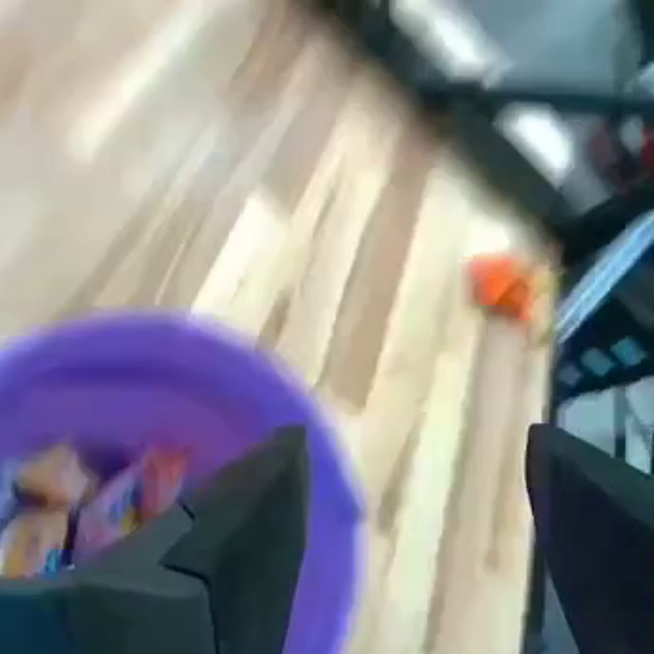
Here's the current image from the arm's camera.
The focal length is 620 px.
Is the purple bucket seen at <126, 382> positioned to the left or right of the gripper in this frame?

Left.

